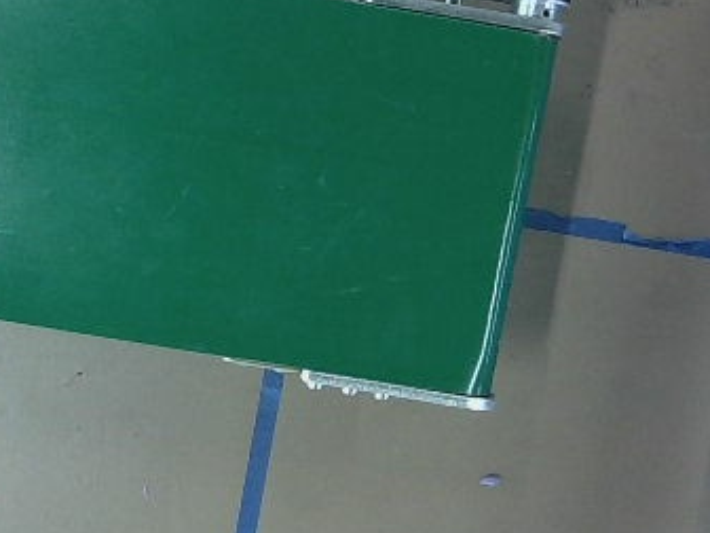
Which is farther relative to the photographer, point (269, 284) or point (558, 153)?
point (558, 153)

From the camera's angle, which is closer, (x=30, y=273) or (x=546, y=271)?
(x=30, y=273)

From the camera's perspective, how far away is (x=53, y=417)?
18.71 inches

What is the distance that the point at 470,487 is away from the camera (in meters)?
0.492

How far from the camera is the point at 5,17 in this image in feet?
1.241

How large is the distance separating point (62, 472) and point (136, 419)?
4.6cm

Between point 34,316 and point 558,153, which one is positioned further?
point 558,153

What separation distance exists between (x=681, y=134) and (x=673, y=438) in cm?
15.1

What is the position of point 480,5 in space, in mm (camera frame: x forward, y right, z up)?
(408, 52, 109)

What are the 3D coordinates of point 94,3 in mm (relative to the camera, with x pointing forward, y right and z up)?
(379, -103, 104)

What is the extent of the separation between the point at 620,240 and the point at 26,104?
0.923ft

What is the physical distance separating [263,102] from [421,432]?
0.626 feet

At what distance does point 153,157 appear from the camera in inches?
15.29

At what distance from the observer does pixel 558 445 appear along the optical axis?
49.2cm

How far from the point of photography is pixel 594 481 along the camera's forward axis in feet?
1.626

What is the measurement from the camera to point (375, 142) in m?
0.392

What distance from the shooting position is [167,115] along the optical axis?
1.268 ft

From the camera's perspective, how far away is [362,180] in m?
0.394

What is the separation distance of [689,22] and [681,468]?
8.63 inches

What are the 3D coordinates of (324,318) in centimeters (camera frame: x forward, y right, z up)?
(40.1, -1.3, -2.1)

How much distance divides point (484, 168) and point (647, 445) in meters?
0.187
